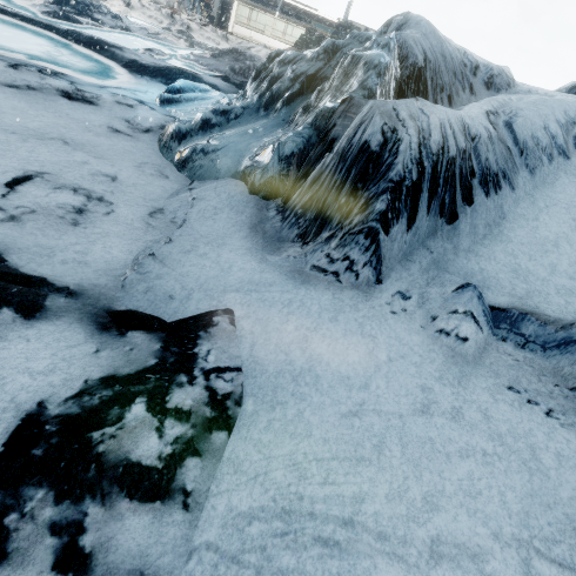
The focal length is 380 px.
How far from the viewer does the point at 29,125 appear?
8.50 metres

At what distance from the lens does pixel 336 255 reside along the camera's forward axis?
214 inches

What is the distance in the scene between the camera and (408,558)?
2867mm

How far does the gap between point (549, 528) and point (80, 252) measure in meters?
6.11

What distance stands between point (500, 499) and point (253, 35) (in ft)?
138

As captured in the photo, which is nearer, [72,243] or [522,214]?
[72,243]

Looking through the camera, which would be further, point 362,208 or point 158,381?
point 362,208

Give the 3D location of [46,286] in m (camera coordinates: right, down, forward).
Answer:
(-2.96, -0.04, 4.73)

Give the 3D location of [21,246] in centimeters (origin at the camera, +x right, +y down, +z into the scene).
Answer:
(-361, -59, 518)

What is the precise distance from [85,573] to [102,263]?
3.82 metres

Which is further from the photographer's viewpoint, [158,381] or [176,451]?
[158,381]

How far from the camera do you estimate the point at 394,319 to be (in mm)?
4665

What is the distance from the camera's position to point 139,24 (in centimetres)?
2750

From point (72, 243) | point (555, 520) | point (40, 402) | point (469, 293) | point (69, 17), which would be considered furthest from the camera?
point (69, 17)

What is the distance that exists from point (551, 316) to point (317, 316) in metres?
2.77

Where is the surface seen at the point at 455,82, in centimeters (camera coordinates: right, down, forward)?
(460, -564, 971)

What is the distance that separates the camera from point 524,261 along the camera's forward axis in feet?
17.5

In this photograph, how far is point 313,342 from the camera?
4.42 m

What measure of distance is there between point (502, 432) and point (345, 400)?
1.47 metres

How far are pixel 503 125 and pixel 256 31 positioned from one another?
3678 centimetres

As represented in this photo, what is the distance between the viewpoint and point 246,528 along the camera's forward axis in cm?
311

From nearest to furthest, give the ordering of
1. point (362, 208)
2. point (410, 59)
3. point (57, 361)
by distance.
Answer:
point (57, 361) → point (362, 208) → point (410, 59)

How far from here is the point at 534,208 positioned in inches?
243
